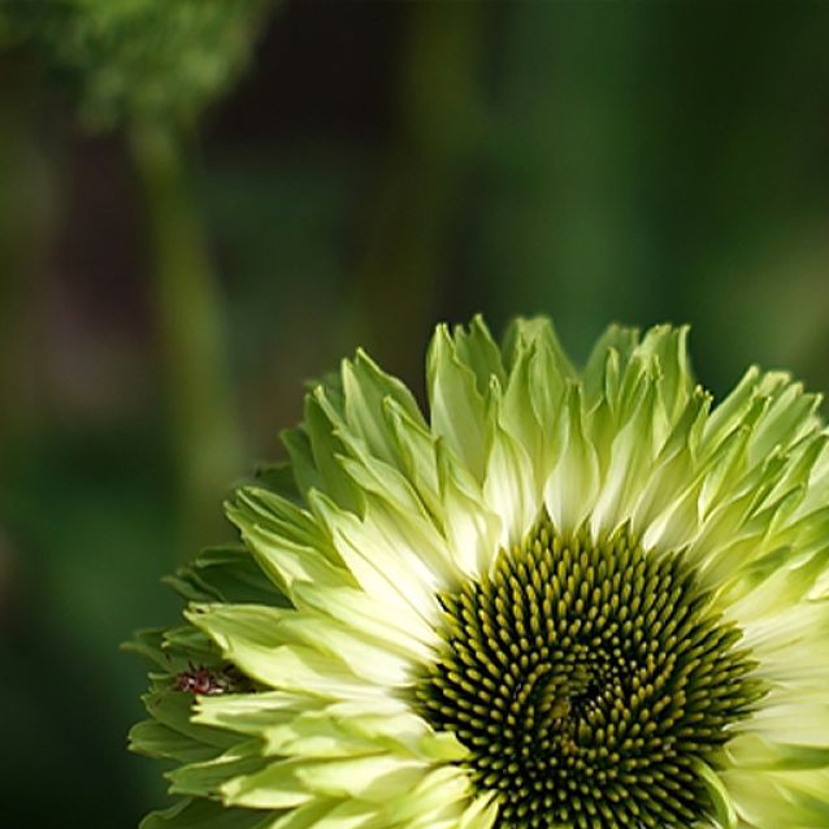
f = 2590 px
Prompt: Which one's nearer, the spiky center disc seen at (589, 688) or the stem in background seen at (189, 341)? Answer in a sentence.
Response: Comparing how far the spiky center disc seen at (589, 688) and the stem in background seen at (189, 341) are from the camera, the nearer is the spiky center disc.

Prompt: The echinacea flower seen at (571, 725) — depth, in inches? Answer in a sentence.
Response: Seen from the camera, the echinacea flower seen at (571, 725) lies at a depth of 9.1 in.

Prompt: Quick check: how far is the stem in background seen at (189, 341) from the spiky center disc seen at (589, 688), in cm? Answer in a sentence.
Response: The segment joining the stem in background seen at (189, 341) and the spiky center disc seen at (589, 688) has a length of 10.0 cm.

